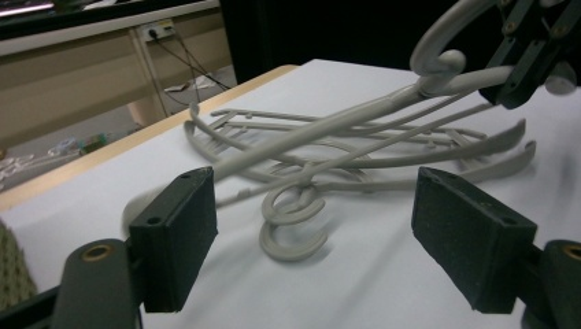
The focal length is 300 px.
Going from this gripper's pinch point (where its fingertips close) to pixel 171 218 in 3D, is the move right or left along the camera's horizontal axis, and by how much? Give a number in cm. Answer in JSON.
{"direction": "left", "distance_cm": 3.7}

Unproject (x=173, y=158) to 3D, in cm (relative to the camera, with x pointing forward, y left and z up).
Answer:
(39.6, 15.7, 0.8)

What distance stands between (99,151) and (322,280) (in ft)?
1.384

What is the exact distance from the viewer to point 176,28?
1.404m

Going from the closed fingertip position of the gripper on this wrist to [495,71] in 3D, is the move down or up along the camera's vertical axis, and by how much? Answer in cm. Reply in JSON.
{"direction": "up", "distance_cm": 7.1}

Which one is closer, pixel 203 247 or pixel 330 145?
pixel 203 247

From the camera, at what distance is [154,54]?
4.651ft

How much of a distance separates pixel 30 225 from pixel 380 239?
0.364m

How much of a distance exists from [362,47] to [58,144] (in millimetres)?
1865

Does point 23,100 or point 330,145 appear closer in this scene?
point 330,145

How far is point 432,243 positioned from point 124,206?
32.9cm

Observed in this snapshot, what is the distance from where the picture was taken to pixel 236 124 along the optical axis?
438 mm

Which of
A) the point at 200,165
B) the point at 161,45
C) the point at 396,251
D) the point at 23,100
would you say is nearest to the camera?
the point at 396,251

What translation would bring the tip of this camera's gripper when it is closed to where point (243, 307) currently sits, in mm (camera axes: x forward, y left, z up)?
(103, 44, -97)

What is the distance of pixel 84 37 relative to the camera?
3.988ft

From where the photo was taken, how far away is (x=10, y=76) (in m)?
1.118

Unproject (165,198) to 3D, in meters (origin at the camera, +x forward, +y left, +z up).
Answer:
(0.079, 0.034, -0.009)

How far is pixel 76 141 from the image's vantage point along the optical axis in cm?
180.1

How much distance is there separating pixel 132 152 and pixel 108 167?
0.038m

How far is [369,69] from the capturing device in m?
0.578

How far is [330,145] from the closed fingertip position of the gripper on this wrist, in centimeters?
27.0

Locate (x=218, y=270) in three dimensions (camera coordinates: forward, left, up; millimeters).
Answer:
(245, 60, -88)

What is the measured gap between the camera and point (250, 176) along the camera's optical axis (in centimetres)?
33.7

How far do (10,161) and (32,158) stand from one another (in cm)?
12.7

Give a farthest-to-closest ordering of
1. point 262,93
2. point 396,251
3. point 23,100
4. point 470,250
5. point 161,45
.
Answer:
point 161,45 → point 23,100 → point 262,93 → point 396,251 → point 470,250

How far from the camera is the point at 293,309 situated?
211 millimetres
